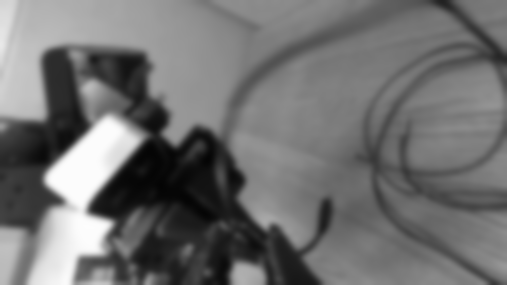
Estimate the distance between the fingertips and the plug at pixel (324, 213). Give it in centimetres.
My estimate: 40.2 cm.
